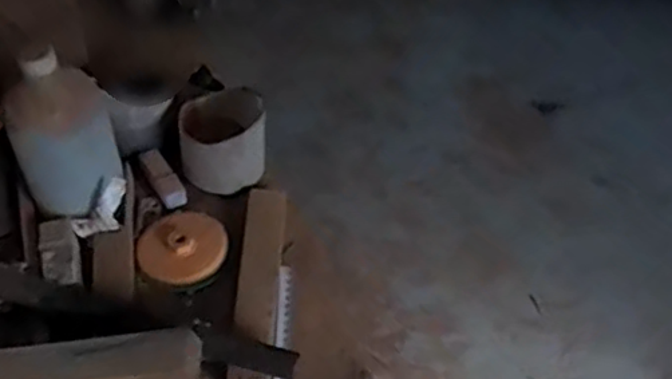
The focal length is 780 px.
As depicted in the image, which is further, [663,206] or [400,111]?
[400,111]

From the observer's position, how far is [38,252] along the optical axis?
79.2 cm

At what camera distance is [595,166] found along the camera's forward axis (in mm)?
1950

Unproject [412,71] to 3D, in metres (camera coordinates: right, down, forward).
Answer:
(0.214, -0.326, 2.181)

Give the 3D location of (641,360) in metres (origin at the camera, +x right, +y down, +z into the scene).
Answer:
(0.621, 0.347, 1.554)

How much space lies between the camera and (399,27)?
2258 millimetres

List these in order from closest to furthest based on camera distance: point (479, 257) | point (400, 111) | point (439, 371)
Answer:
point (439, 371) → point (479, 257) → point (400, 111)

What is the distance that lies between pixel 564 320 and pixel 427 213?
406mm

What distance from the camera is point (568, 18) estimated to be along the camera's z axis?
234.3 cm

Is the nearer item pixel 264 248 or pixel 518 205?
pixel 264 248

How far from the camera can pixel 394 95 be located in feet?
6.841

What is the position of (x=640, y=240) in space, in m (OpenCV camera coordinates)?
(0.699, 0.116, 1.768)

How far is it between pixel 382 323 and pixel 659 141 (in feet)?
3.146

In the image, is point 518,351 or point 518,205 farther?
point 518,205

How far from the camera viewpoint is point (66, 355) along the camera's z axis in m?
0.682

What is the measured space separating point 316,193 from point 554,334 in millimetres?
589

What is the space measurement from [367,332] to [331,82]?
2.312 ft

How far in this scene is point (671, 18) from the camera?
2.337 metres

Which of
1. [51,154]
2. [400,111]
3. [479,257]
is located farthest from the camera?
[400,111]

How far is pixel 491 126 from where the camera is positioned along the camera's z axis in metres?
2.125

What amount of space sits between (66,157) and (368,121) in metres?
1.222

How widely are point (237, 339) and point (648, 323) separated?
1151 millimetres

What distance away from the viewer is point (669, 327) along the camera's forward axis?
1.608 m
